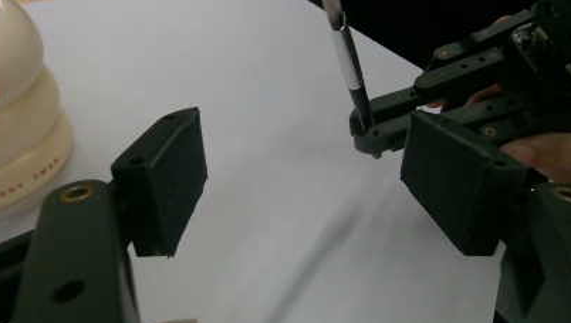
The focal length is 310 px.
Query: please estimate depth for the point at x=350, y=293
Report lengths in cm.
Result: 21.0 centimetres
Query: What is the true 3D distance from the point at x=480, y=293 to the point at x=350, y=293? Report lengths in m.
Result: 0.113 metres
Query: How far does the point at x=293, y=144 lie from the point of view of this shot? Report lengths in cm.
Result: 28.7 centimetres
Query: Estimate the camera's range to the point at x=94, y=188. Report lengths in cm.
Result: 7.5 centimetres
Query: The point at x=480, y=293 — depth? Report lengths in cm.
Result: 23.9 centimetres
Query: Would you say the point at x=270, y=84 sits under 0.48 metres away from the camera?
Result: Yes
